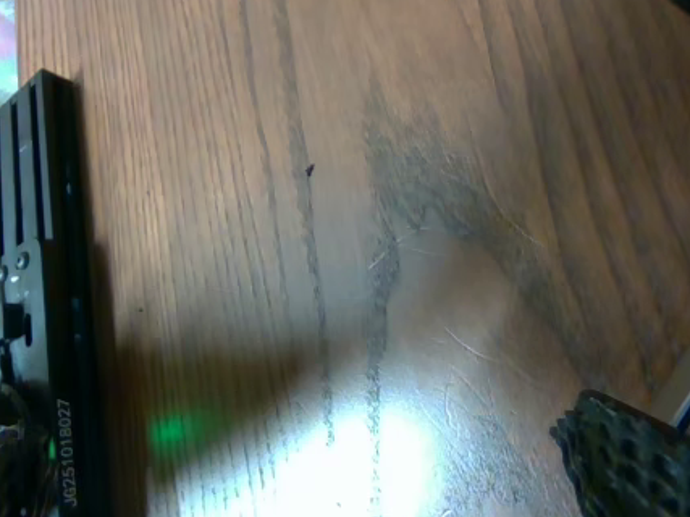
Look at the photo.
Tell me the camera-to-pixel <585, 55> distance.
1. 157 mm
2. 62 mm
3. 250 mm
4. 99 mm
1
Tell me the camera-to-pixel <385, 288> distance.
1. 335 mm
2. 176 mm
2
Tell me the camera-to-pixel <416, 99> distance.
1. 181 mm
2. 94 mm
1
